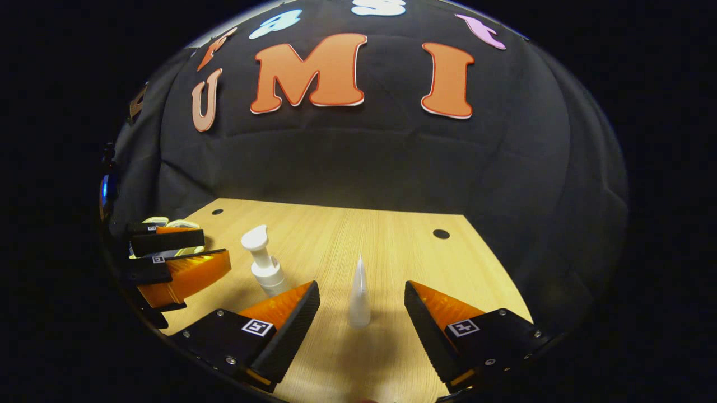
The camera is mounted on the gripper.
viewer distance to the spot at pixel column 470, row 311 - 79 mm
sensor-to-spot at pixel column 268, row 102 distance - 396 mm
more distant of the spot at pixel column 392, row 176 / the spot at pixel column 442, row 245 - The spot at pixel column 392, row 176
